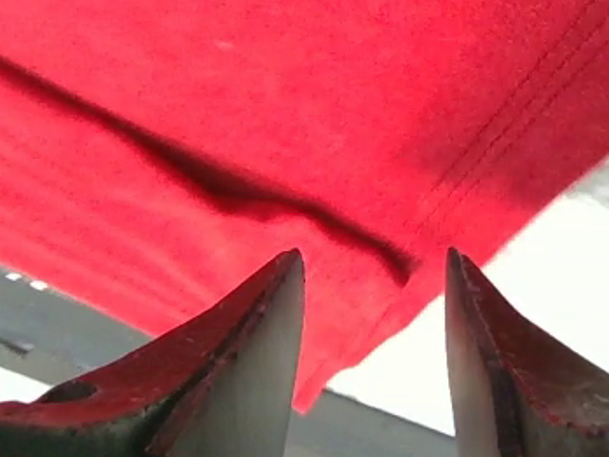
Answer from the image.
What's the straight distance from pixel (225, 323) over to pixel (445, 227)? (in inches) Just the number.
3.5
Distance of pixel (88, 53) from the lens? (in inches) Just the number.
6.8
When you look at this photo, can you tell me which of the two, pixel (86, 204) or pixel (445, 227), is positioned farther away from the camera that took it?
pixel (86, 204)
